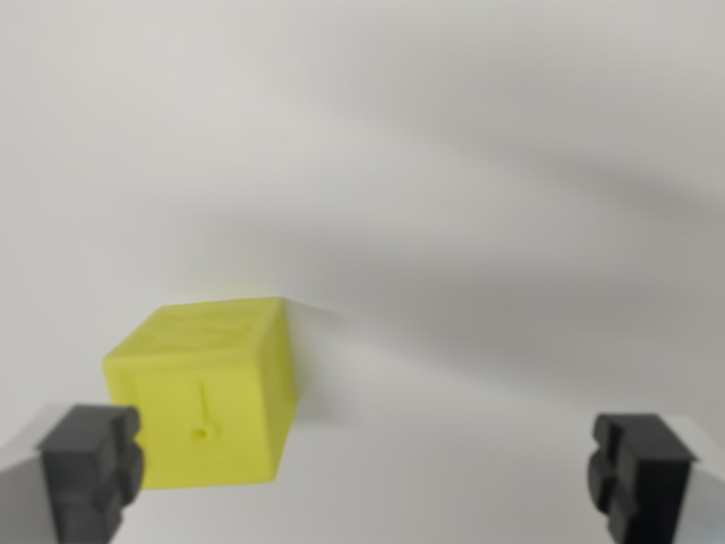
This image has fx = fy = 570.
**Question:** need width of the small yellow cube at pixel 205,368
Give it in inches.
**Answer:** 2.9 in

